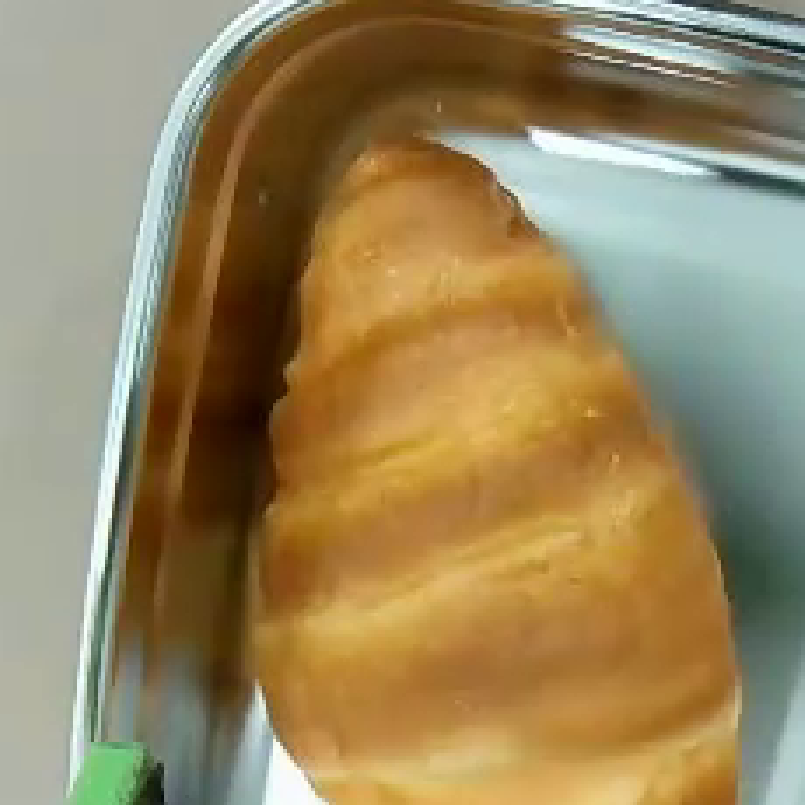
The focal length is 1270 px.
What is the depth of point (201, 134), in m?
0.145
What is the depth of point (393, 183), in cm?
17.3
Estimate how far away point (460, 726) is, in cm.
16.1
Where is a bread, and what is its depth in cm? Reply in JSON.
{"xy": [495, 617], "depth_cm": 16.1}
